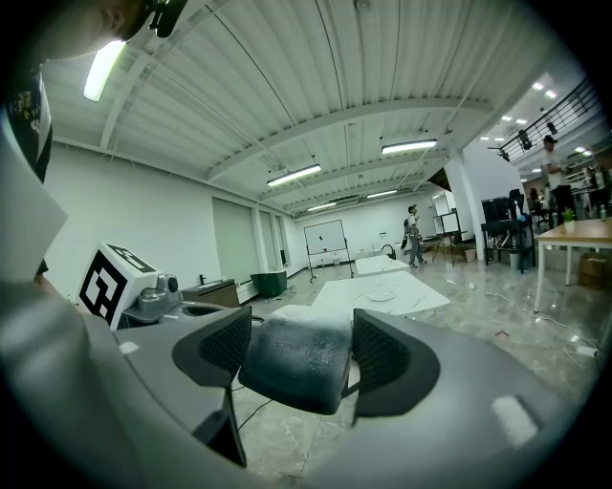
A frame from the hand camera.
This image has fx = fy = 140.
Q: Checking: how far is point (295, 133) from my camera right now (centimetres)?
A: 186.3 cm
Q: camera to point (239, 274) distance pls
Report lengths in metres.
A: 3.499 m
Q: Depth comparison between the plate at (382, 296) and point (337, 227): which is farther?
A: point (337, 227)
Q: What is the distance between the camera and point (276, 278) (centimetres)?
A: 360.6 cm
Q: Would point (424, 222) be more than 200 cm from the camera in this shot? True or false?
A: true
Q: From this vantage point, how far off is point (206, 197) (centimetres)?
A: 266.8 cm
